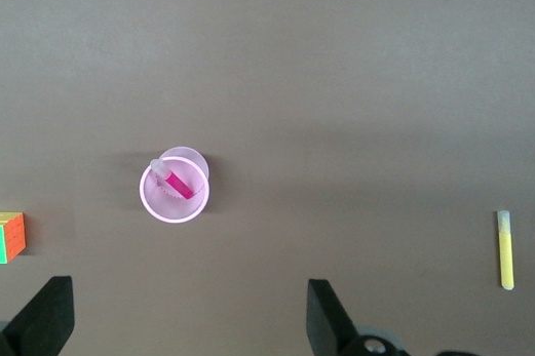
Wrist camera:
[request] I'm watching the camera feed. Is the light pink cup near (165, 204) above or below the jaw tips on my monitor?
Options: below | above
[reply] above
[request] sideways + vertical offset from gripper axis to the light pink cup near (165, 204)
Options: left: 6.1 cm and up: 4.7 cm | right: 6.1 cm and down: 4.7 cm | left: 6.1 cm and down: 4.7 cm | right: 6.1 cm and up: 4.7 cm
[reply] left: 6.1 cm and down: 4.7 cm
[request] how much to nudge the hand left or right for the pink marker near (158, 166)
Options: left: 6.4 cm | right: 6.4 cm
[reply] left: 6.4 cm
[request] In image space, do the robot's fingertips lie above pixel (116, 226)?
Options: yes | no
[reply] no
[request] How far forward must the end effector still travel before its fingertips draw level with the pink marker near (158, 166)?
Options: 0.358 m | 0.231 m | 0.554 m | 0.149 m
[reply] 0.358 m
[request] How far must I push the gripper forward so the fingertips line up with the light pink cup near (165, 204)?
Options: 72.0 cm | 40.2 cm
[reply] 40.2 cm
